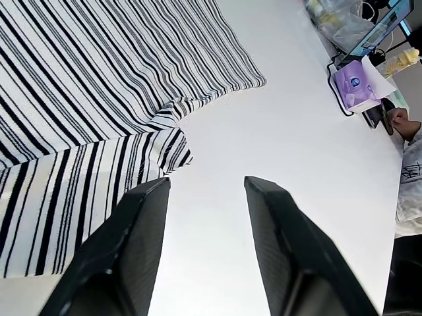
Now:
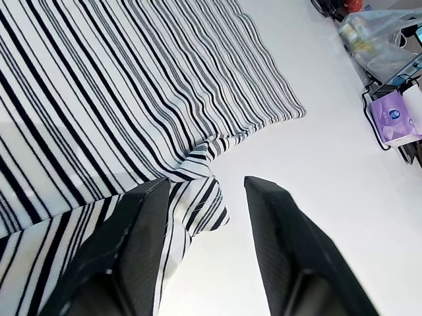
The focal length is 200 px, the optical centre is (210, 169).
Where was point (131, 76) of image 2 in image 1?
[104, 50]
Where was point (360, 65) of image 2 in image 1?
[326, 38]
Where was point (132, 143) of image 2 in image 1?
[110, 103]
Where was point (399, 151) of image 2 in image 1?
[364, 116]
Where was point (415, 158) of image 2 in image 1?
[379, 122]
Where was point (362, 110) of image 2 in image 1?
[326, 80]
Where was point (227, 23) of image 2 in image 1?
[190, 2]
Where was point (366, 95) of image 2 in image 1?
[331, 66]
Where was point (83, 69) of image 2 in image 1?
[64, 45]
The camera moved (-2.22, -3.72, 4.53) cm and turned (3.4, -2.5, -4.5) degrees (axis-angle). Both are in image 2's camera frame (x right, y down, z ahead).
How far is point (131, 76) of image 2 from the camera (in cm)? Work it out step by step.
Same point in image 1: (104, 50)
Lens distortion: small
Without the rotation = (104, 50) rotated by (-3.4, 2.5, 4.5) degrees = (127, 61)
Shift in y = 61 - 76 = -15 px
Pixels from centre = 61 - 169 = -108 px
Depth = (focal length * move down - pixels from centre * move ahead) / shift = (200 * (-3.72) - (-108) * 4.53) / (-15) = (-744 - (-489.24)) / (-15) = -254.76 / (-15) = 17.0 cm
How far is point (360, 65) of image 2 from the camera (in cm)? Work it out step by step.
Same point in image 1: (326, 38)
Lens distortion: small
Without the rotation = (326, 38) rotated by (-3.4, 2.5, 4.5) degrees = (343, 61)
Shift in x = 343 - 360 = -17 px
Pixels from centre = 343 - 210 = 133 px
Depth = (focal length * move right - pixels from centre * move ahead) / shift = (200 * (-2.22) - 133 * 4.53) / (-17) = (-444 - 602.49) / (-17) = -1046.49 / (-17) = 61.6 cm
